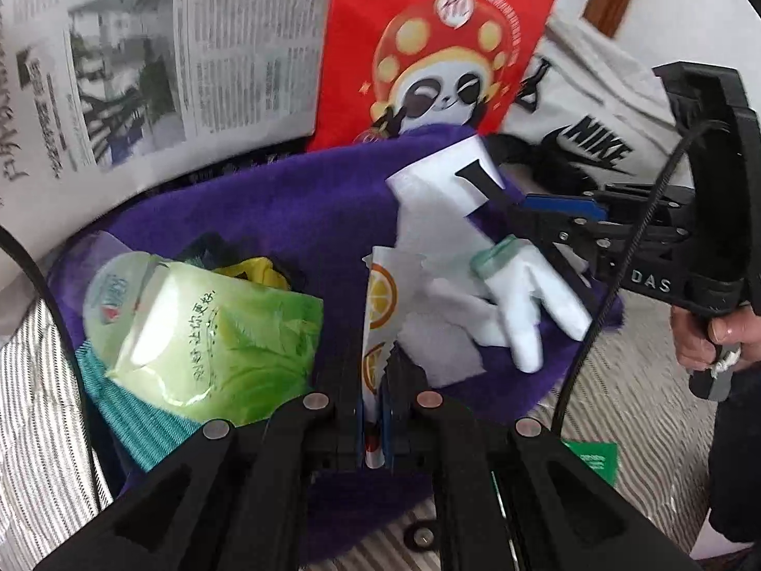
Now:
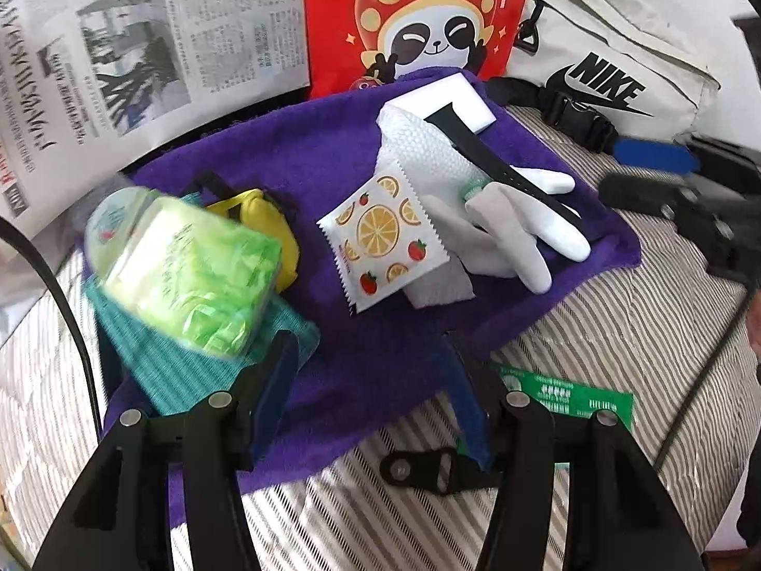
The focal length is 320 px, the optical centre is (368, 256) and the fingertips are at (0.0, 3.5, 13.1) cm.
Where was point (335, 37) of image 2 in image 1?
[349, 84]
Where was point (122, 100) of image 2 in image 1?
[107, 130]
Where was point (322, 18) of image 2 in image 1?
[340, 61]
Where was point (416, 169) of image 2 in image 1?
[428, 236]
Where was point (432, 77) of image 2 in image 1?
[440, 136]
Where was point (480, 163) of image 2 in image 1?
[490, 234]
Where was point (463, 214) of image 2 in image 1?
[473, 286]
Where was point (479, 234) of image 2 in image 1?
[487, 306]
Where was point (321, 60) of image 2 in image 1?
[330, 107]
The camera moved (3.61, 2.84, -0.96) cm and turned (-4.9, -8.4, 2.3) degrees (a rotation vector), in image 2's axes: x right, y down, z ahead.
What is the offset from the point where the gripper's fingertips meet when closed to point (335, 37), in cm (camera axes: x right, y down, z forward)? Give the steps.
Same point in image 1: (349, 84)
Lens distortion: too large to triangulate
Depth ≈ 20.3 cm
Right of the camera ≈ -2.6 cm
Down from the camera ≈ -16.9 cm
From the fingertips = (right, down, depth) − fingertips = (-2.6, -16.9, 20.3) − (0.0, 3.5, 13.1) = (-2.6, -20.4, 7.2) cm
Between the fingers? no
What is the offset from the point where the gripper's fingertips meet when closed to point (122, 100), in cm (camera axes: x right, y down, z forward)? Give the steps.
Same point in image 1: (107, 130)
Lens distortion: too large to triangulate
Depth ≈ 14.9 cm
Right of the camera ≈ -16.8 cm
Down from the camera ≈ -10.6 cm
From the fingertips = (right, down, depth) − fingertips = (-16.8, -10.6, 14.9) − (0.0, 3.5, 13.1) = (-16.8, -14.1, 1.8) cm
Between the fingers? no
